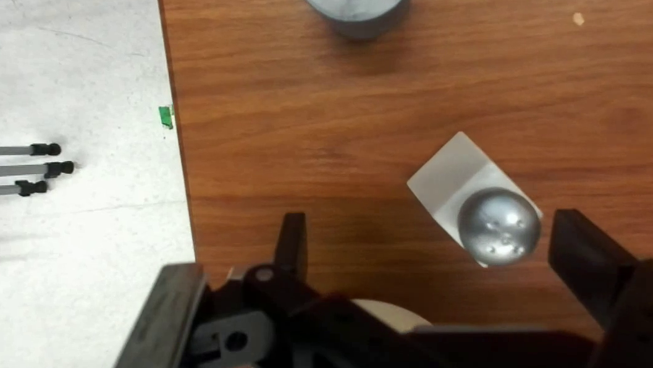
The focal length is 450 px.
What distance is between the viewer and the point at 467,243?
0.491ft

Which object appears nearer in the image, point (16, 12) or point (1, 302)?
point (16, 12)

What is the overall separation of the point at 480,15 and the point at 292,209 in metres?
0.126

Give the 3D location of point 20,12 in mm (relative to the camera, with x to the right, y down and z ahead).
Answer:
(-612, -344, 942)

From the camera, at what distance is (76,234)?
3.379ft

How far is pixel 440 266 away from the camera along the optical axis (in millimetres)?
224

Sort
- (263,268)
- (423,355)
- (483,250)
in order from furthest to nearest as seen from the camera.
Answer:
(483,250) → (263,268) → (423,355)

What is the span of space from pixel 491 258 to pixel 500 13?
0.113 metres

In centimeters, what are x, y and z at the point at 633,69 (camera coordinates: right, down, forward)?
(13.5, -5.0, 19.3)

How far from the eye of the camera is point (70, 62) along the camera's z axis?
95.3 cm

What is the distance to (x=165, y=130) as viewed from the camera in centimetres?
96.3

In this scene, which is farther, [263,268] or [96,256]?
[96,256]

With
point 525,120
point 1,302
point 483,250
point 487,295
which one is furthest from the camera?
point 1,302

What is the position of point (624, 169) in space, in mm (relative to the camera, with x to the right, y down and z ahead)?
(138, -7, 202)

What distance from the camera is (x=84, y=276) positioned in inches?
41.29

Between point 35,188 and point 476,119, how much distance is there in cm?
103.2

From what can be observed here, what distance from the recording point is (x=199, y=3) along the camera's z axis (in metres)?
0.212

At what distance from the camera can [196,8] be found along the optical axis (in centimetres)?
21.2

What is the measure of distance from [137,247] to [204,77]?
89.9cm

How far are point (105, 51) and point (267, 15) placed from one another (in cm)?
86.5

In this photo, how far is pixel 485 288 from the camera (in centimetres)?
22.4

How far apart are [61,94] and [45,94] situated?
3.5 centimetres

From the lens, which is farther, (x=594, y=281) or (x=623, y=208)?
(x=623, y=208)
